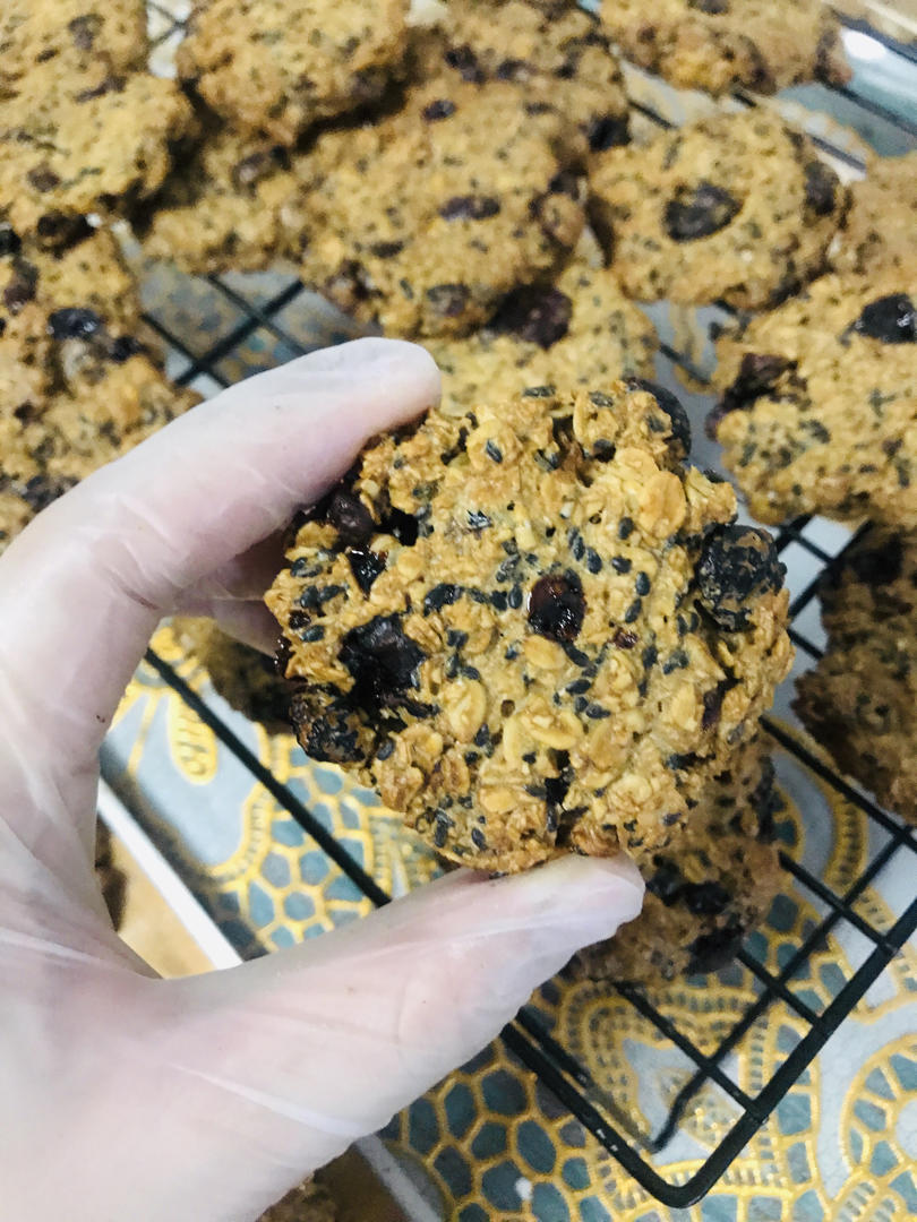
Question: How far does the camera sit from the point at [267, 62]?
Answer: It's roughly 284 millimeters from the lens.

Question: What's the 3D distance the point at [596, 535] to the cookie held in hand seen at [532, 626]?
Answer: My estimate is 15 millimeters.

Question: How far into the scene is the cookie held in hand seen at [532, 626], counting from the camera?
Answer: Maybe 194 millimeters.

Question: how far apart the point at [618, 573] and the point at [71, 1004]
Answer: 99 millimeters or so.

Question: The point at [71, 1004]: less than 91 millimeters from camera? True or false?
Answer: False

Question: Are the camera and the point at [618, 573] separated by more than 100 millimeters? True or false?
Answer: True

